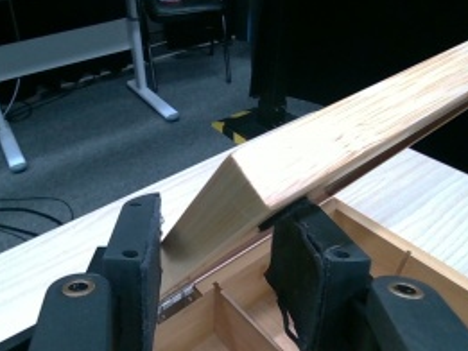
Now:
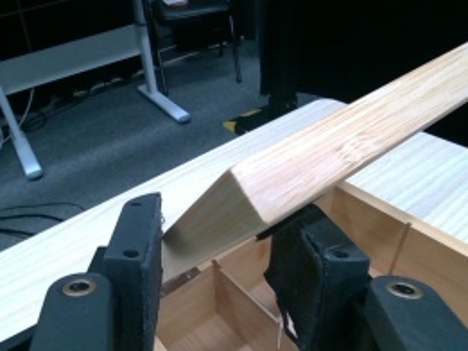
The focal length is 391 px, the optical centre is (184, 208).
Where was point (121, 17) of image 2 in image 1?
[113, 10]
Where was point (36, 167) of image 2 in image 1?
[20, 159]
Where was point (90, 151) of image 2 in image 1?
[76, 145]
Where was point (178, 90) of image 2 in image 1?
[167, 87]
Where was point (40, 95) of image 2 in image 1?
[26, 85]
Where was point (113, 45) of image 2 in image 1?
[104, 38]
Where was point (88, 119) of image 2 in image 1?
[75, 112]
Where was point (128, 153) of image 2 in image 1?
[115, 149]
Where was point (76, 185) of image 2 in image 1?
[61, 179]
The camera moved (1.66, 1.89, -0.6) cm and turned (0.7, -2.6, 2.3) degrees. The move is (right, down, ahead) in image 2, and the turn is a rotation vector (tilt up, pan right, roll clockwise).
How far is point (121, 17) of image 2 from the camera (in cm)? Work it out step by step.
In image 1: (113, 10)
Lens distortion: small
With the camera's turn undone = (113, 10) rotated by (-0.7, 2.6, -2.3) degrees = (124, 20)
Disparity in x = 124 - 121 = 3 px, too small to triangulate
Depth ≈ 206.6 cm
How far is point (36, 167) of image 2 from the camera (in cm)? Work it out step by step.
In image 1: (20, 159)
Lens distortion: small
With the camera's turn undone = (20, 159) rotated by (-0.7, 2.6, -2.3) degrees = (39, 171)
Disparity in y = 171 - 167 = 4 px, too small to triangulate
Depth ≈ 174.0 cm
